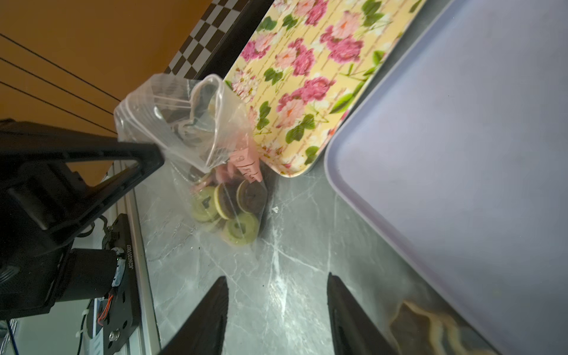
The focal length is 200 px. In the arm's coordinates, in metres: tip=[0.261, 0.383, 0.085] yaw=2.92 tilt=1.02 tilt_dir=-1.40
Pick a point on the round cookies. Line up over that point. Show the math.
Round cookies: at (227, 209)
Spot straight below the gripper: (330, 282)
Gap right in the picture: about -0.071 m
Gap up in the picture: about 0.053 m
Picture right, in the arm's axes = (cos(yaw), sin(yaw)) = (cos(2.92), sin(2.92)) = (-0.976, 0.220)
Picture up, in the arm's axes = (-sin(yaw), cos(yaw)) = (-0.220, -0.976)
Move = gap right * picture right + gap up * picture up = -0.071 * (-0.976, 0.220) + 0.053 * (-0.220, -0.976) = (0.058, -0.067) m
New position = tip + move = (0.261, 0.383) + (0.058, -0.067) = (0.319, 0.316) m
Length of the move = sqrt(0.058^2 + (-0.067)^2) = 0.089 m
Lined up to begin with (within 0.02 m)? 0.089 >= 0.02, so no
